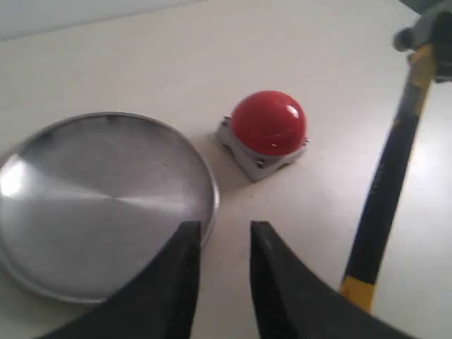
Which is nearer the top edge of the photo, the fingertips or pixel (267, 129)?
Pixel (267, 129).
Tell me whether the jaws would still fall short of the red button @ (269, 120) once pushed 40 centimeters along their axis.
No.
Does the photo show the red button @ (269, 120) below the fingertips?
No.
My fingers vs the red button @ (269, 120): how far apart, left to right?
Right 5 centimeters.
